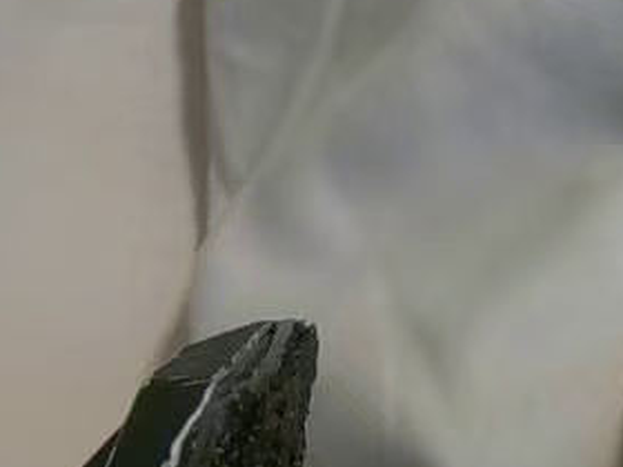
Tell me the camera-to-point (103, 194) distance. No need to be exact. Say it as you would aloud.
two hundred seven millimetres
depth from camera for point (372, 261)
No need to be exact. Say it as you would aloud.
one hundred thirty millimetres
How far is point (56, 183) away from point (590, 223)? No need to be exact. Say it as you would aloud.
one hundred thirty-one millimetres
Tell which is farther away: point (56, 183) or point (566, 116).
point (56, 183)
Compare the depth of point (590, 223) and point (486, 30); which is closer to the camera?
point (590, 223)
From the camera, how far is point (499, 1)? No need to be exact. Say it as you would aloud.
one hundred thirty-three millimetres
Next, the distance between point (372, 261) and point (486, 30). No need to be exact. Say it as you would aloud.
thirty-eight millimetres
